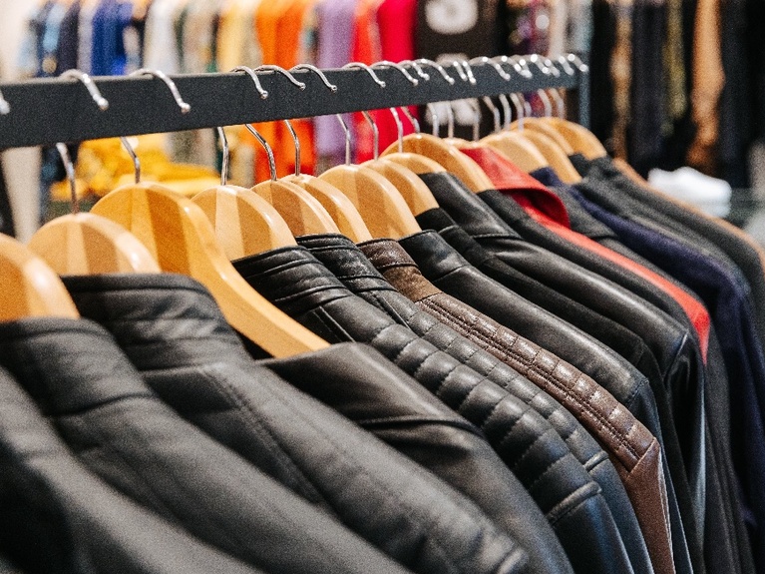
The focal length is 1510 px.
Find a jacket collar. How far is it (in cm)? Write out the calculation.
Location: (158, 319)
Edge pixels: (64, 282), (249, 357)
Size in the image = √((249 − 64)² + (357 − 282)²) = 200 px
Physical size ≈ 12.1 cm
Depth = focal length × physical size ÷ size in the image = 1510 × 12.1 ÷ 200 = 91.4 cm
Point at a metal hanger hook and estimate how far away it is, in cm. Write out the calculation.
Location: (69, 176)
Edge pixels: (62, 143), (77, 212)
Size in the image = √((77 − 62)² + (212 − 143)²) = 71 px
Physical size ≈ 4.7 cm
Depth = focal length × physical size ÷ size in the image = 1510 × 4.7 ÷ 71 = 100.0 cm
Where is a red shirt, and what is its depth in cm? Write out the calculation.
Location: (562, 229)
Edge pixels: (464, 149), (709, 328)
Size in the image = √((709 − 464)² + (328 − 149)²) = 303 px
Physical size ≈ 28.5 cm
Depth = focal length × physical size ÷ size in the image = 1510 × 28.5 ÷ 303 = 142.0 cm
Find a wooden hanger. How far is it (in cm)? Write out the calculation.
Location: (203, 263)
Edge pixels: (116, 189), (311, 350)
Size in the image = √((311 − 116)² + (350 − 189)²) = 253 px
Physical size ≈ 17.2 cm
Depth = focal length × physical size ÷ size in the image = 1510 × 17.2 ÷ 253 = 102.7 cm
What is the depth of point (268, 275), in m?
1.047
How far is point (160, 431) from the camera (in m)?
0.840
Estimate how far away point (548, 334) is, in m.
1.163
